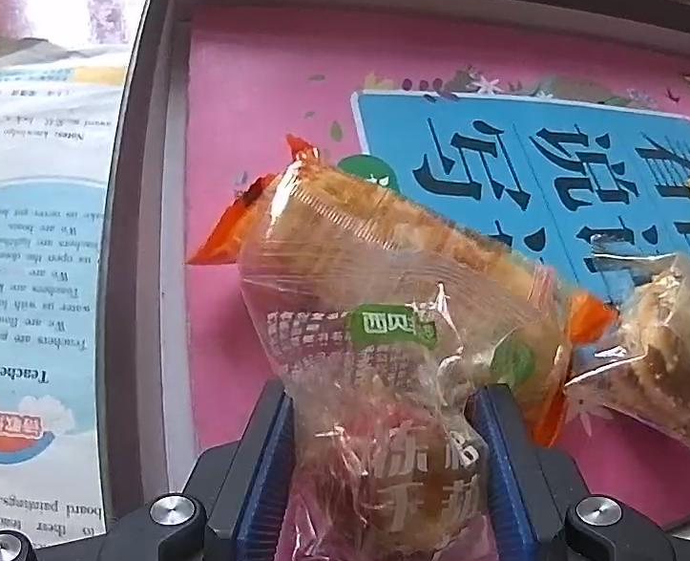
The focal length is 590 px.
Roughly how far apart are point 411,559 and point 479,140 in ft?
0.47

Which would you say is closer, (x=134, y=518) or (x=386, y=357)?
(x=134, y=518)

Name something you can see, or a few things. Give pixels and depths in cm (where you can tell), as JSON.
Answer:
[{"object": "clear pink-tinted snack packet", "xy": [396, 472]}, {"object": "shallow grey box", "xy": [148, 128], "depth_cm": 15.6}, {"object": "orange-ended cracker pack", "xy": [386, 262], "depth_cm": 12.8}, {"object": "clear-wrapped brown cake", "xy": [682, 348]}]

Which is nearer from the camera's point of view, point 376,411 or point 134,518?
point 134,518

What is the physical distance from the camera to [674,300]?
0.449 feet

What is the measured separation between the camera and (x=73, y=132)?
18.2 centimetres

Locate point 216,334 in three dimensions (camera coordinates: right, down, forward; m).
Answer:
(-0.032, 0.013, 0.143)

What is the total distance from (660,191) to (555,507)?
167 mm

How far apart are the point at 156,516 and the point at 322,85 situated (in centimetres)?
15.7

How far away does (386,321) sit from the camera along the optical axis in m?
0.12

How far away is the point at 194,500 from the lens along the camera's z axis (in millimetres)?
83

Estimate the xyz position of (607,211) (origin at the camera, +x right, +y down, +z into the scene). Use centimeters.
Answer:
(9.1, -2.3, 19.0)

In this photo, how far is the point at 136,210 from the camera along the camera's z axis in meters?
0.14

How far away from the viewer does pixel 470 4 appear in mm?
229

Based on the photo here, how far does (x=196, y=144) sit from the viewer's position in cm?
17.3

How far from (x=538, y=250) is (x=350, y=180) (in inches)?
2.72

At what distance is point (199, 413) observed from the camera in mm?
132

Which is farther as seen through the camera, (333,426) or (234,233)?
(234,233)
